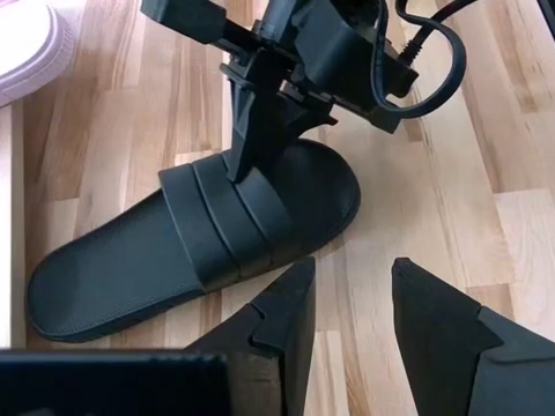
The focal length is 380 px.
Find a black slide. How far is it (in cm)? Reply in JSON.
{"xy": [213, 231], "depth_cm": 24.0}
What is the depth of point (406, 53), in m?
0.227
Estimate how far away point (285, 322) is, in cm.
6.6
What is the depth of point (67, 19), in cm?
42.6
